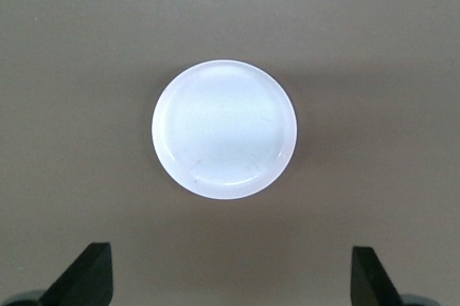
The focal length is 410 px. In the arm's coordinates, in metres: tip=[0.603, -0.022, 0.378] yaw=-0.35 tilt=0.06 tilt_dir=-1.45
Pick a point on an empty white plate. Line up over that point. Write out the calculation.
Empty white plate: at (224, 127)
Spot straight below the gripper: (242, 102)
Gap right in the image ≈ -0.025 m
Gap up in the image ≈ -0.034 m
Image right, in the arm's axes = (cos(yaw), sin(yaw)) = (cos(-0.35), sin(-0.35)) = (0.939, -0.343)
Image up, in the arm's axes = (-sin(yaw), cos(yaw)) = (0.343, 0.939)
Move = gap right × image right + gap up × image up = -0.025 × (0.939, -0.343) + (-0.034) × (0.343, 0.939) = (-0.035, -0.023) m
Goal = tip + move = (0.603, -0.022) + (-0.035, -0.023) = (0.568, -0.045) m
Distance to move = √((-0.035)² + (-0.023)²) = 0.042 m
Lined up already (within 0.02 m)? 0.042 ≥ 0.02, so no
